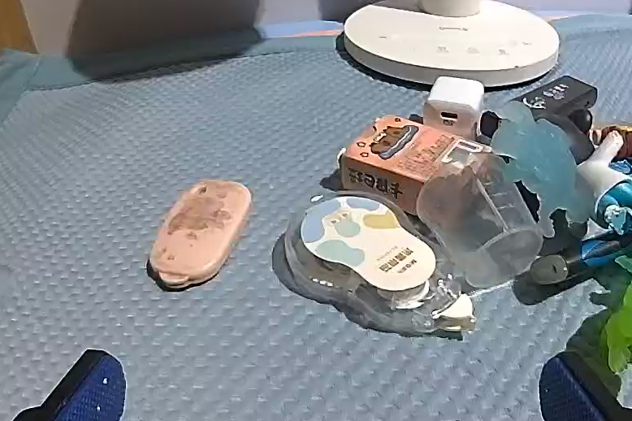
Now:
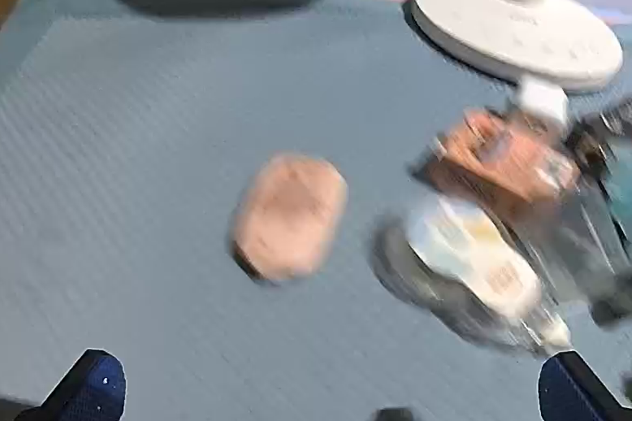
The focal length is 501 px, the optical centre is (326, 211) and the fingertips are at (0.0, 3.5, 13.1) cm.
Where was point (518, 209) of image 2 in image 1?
[420, 195]
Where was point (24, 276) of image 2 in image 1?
out of view
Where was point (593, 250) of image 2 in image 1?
[494, 222]
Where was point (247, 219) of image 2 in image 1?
[158, 237]
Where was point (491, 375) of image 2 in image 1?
[388, 356]
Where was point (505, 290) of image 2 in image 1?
[397, 271]
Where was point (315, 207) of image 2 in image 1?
[219, 219]
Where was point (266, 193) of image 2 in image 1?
[176, 212]
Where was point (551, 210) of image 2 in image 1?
[451, 190]
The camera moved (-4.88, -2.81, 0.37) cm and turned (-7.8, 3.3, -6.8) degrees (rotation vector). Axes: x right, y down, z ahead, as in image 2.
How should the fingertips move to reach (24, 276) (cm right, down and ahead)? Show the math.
Same point in image 1: out of view, so can't triangulate
Depth ≈ 17.1 cm
Right of the camera ≈ -12.0 cm
Down from the camera ≈ 2.6 cm
Offset = (right, down, depth) − fingertips = (-12.0, 2.6, 17.1) − (0.0, 3.5, 13.1) = (-12.0, -0.9, 4.0) cm
Between the fingers? no
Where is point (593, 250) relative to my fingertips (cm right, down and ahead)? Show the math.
Same point in image 1: (494, 222)
Lens distortion: too large to triangulate
Depth ≈ 16.7 cm
Right of the camera ≈ 9.9 cm
Down from the camera ≈ 1.4 cm
Offset = (right, down, depth) − fingertips = (9.9, 1.4, 16.7) − (0.0, 3.5, 13.1) = (9.9, -2.1, 3.6) cm
Between the fingers? no
